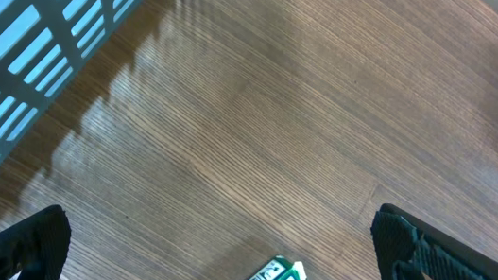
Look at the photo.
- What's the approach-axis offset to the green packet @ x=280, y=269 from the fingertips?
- 9.4 cm
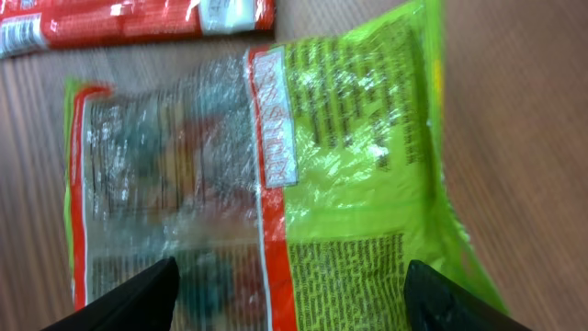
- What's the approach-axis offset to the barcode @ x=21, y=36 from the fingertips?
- 8.7 cm
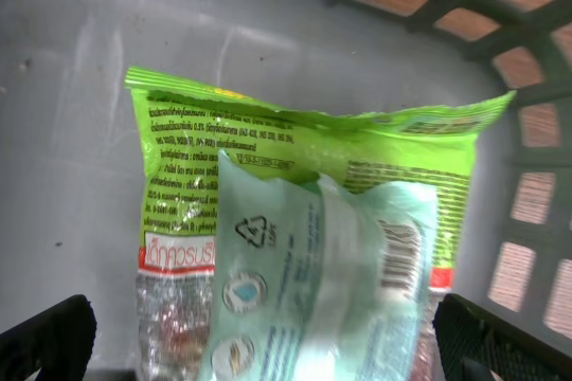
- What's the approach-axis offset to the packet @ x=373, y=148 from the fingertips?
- 6.1 cm
